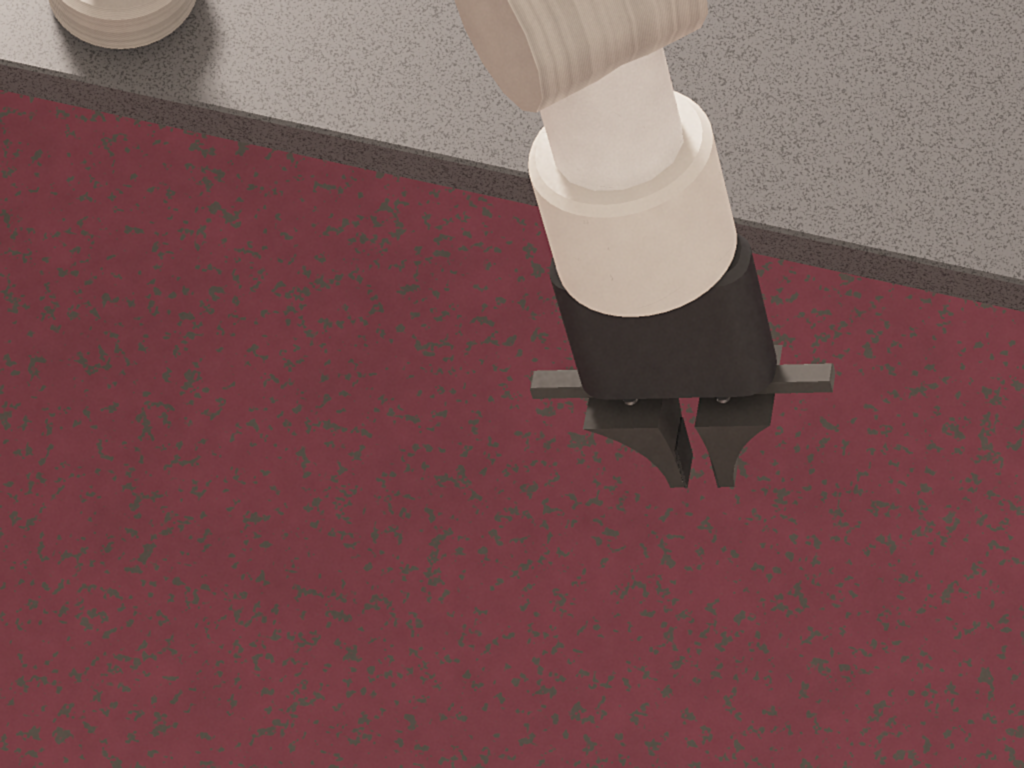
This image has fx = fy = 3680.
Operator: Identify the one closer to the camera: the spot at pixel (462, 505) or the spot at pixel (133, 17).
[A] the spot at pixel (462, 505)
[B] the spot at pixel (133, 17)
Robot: B
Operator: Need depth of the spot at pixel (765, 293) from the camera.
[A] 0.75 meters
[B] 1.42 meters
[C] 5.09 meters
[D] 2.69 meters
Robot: D
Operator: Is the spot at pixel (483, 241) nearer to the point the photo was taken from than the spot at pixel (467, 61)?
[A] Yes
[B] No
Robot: B
